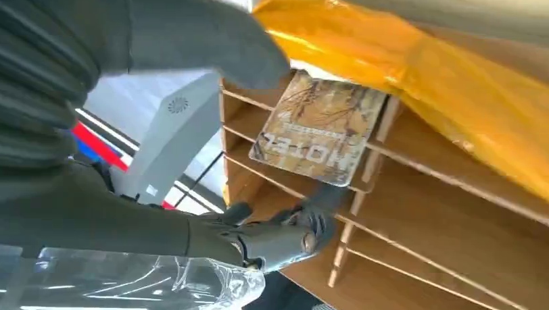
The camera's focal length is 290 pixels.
the card at pixel (318, 127) depth (from camera) (centimetres)	15.0
pixel (332, 49) depth value (centimetres)	14.1
pixel (428, 118) range from camera (centimetres)	12.2
pixel (234, 171) camera distance (centimetres)	22.9
pixel (431, 57) distance from viewpoint (centimetres)	12.9
